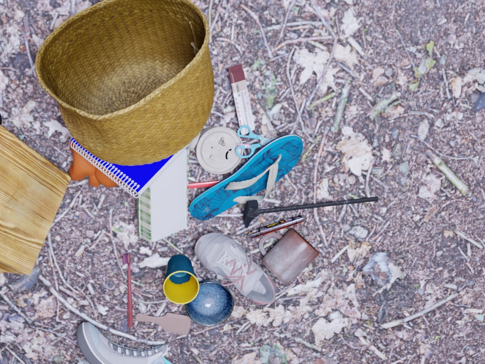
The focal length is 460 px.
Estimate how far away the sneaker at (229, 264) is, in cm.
104.2
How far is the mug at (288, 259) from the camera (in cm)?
108.2
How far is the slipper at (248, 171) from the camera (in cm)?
102.4
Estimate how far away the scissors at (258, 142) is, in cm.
102.2
